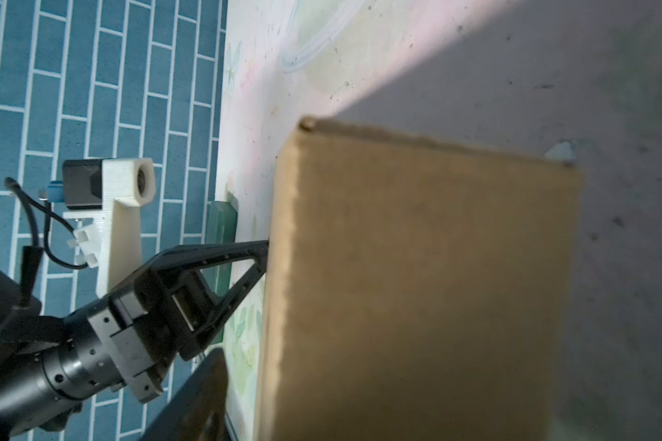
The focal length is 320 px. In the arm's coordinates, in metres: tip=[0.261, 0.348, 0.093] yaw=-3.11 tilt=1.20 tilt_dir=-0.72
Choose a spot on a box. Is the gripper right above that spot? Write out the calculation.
Box: pixel (439, 346)
Where the gripper would land: (483, 332)
Offset right in the picture ≈ 0.038 m, after correcting for the viewing angle (in raw pixels, the point is left of the landing spot)
Offset up in the picture ≈ 0.011 m, after correcting for the viewing angle (in raw pixels, the point is below the landing spot)
Picture right, in the arm's axes = (cos(yaw), sin(yaw)) = (cos(-3.11), sin(-3.11)) = (-1.000, -0.032)
Picture up, in the arm's axes = (-sin(yaw), cos(yaw)) = (0.032, -1.000)
Move = offset right * picture right + offset up * picture up = 0.038 * (-1.000, -0.032) + 0.011 * (0.032, -1.000) = (-0.038, -0.012) m
New position = tip + move = (0.261, 0.348) + (-0.038, -0.012) = (0.223, 0.336) m
Length of the move = sqrt((-0.038)^2 + (-0.012)^2) = 0.040 m
Lined up (within 0.02 m)? 0.040 >= 0.02, so no
